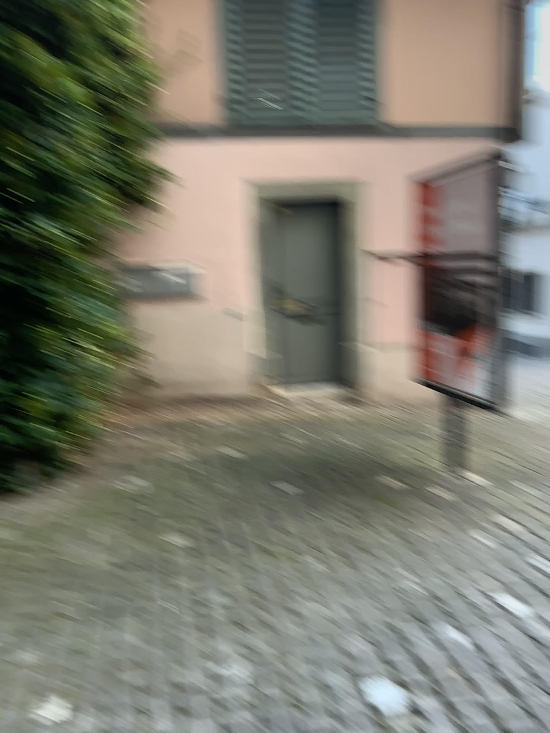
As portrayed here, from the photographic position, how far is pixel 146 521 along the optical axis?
3.05 metres

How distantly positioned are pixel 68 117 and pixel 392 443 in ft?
10.1

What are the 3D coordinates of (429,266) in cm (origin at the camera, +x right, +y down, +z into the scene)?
(95, -56, 371)

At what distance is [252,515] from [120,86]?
10.6 ft

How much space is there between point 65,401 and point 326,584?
82.9 inches

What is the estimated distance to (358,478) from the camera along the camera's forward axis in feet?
12.3

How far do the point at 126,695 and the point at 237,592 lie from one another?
0.65m

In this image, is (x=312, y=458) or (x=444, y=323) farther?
(x=312, y=458)

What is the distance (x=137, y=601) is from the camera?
2305mm

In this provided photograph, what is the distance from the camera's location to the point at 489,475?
3.82m

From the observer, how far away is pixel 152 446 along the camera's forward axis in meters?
4.34

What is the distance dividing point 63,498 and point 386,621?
6.47ft

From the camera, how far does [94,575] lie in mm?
2504

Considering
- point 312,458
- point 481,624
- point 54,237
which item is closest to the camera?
point 481,624

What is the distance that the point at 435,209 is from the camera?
12.0 feet

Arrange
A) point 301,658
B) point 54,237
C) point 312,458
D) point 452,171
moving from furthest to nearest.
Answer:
point 312,458 → point 54,237 → point 452,171 → point 301,658

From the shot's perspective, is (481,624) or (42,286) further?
(42,286)

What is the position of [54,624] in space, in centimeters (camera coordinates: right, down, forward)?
(-78, 95, 216)

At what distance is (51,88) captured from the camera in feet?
12.0

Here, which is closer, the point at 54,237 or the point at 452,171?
the point at 452,171

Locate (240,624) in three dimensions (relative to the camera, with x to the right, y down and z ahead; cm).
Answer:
(-12, 94, 216)

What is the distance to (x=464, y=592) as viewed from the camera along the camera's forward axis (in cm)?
238

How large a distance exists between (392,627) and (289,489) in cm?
144
